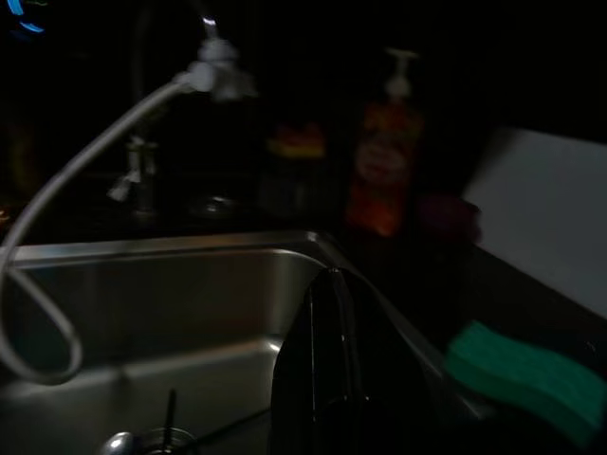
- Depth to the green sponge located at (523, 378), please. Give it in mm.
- Looks like 309 millimetres.
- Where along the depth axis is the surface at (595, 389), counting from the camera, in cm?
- About 30.6 centimetres from the camera.
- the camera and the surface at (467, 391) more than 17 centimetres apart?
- yep
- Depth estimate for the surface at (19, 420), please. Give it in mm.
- Around 481 millimetres.
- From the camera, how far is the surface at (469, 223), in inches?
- About 22.6 inches from the camera.
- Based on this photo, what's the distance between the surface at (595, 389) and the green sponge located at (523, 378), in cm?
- Around 5.6 centimetres.
